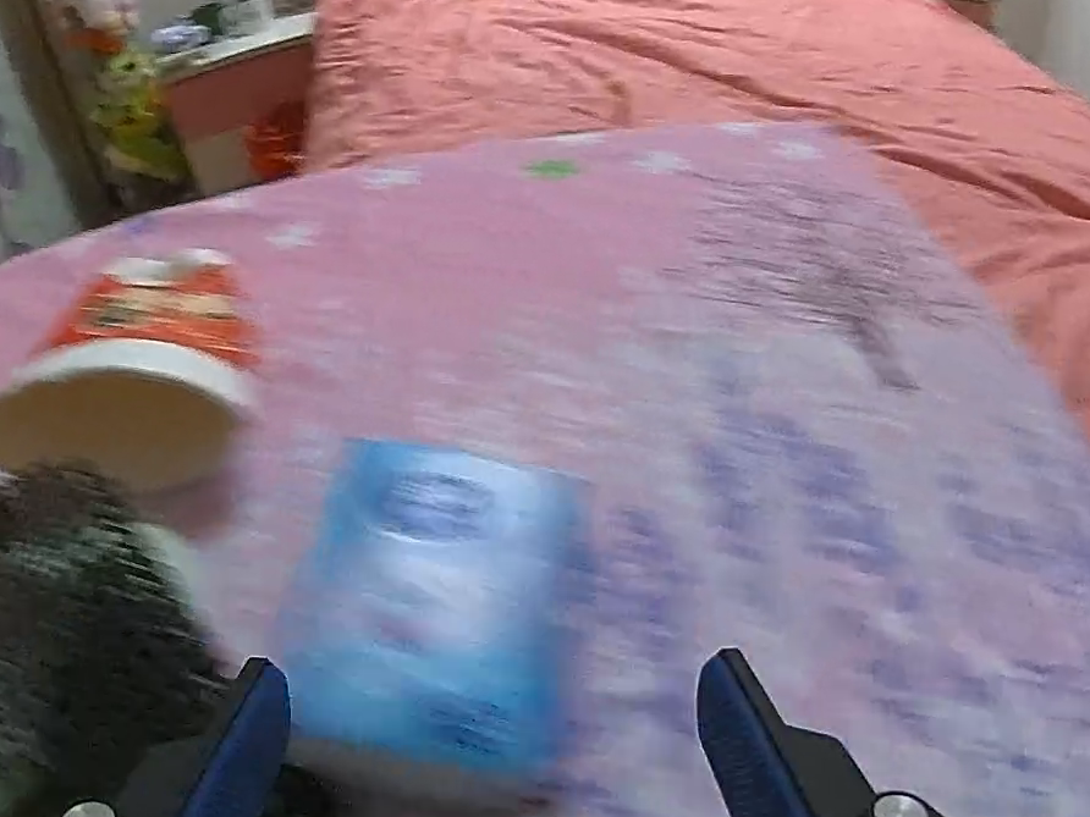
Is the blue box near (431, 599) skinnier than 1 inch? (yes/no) No
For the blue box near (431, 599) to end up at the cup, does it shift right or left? left
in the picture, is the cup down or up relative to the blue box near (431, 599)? up
